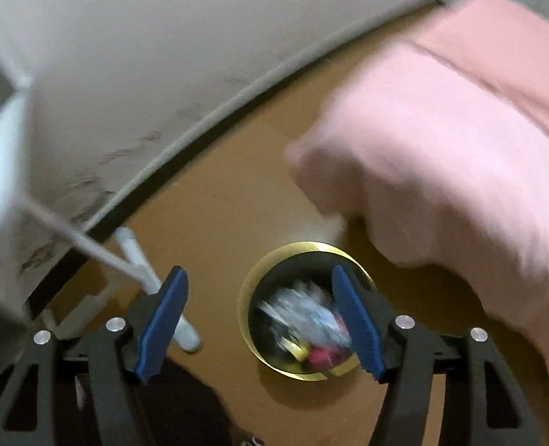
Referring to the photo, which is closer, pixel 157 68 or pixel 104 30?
pixel 104 30

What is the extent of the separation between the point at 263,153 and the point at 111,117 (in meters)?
0.53

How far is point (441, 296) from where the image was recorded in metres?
0.62

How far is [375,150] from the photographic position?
1.158 ft

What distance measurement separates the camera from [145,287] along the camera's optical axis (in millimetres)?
736

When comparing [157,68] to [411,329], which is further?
[157,68]

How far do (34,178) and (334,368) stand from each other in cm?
90.9

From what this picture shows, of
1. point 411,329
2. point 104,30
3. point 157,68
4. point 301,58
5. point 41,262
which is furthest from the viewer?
point 301,58

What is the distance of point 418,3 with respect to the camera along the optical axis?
1.36 meters

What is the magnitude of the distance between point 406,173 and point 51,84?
2.670 ft

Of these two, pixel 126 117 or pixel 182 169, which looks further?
pixel 182 169

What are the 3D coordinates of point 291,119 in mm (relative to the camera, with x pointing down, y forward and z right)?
(-404, 1003, 67)

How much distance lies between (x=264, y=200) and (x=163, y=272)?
394 millimetres

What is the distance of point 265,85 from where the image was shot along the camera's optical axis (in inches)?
39.11

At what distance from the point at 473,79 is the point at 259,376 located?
2.861 ft

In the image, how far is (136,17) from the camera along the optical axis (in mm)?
496

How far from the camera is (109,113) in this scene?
640 millimetres

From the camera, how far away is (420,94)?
0.39 m

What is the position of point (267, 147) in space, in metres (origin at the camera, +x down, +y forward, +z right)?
(-0.271, 0.953, -0.025)

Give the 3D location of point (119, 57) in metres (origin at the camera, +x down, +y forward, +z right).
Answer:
(-0.449, 0.546, -0.424)

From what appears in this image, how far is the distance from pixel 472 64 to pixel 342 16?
0.87 m

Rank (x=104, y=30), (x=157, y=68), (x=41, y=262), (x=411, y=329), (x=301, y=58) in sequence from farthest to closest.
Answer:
(x=301, y=58) > (x=41, y=262) > (x=157, y=68) > (x=104, y=30) > (x=411, y=329)

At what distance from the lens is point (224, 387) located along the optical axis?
61.6cm
